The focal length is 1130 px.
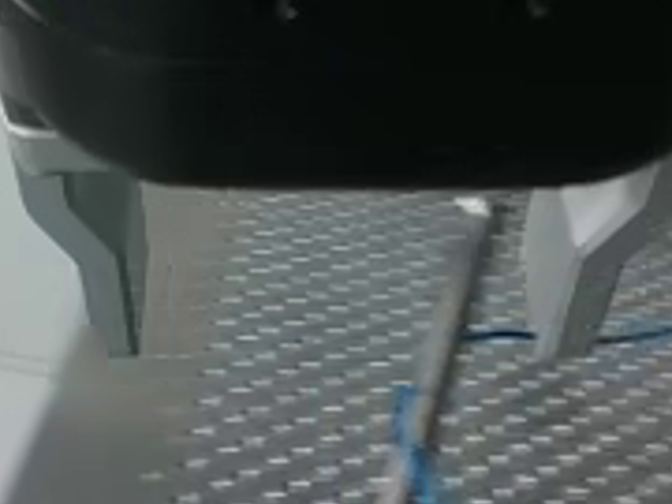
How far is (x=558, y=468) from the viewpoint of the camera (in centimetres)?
47.3

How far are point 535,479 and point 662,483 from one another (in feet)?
0.184

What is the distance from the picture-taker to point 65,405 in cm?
44.1

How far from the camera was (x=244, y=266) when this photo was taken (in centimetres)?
56.3

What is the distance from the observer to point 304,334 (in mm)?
521

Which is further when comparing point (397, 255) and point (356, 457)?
point (397, 255)

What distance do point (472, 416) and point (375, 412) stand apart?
4.4cm

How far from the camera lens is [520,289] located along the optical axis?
0.599 m

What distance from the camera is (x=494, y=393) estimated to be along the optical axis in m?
0.510

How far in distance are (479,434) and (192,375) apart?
124 millimetres

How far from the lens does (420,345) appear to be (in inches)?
20.93

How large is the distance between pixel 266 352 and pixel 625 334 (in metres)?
0.190

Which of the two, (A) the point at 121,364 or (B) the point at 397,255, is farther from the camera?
(B) the point at 397,255

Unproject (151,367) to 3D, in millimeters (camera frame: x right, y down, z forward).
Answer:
(-78, 49, 476)

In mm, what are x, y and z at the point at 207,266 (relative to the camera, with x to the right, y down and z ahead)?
(-64, 7, 556)

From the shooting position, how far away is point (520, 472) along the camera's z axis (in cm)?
46.6

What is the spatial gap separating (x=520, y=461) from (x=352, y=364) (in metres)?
0.085

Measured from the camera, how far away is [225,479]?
1.393 feet

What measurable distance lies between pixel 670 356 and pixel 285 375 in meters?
0.202

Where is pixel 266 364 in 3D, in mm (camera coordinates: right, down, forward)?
(-30, 49, 495)
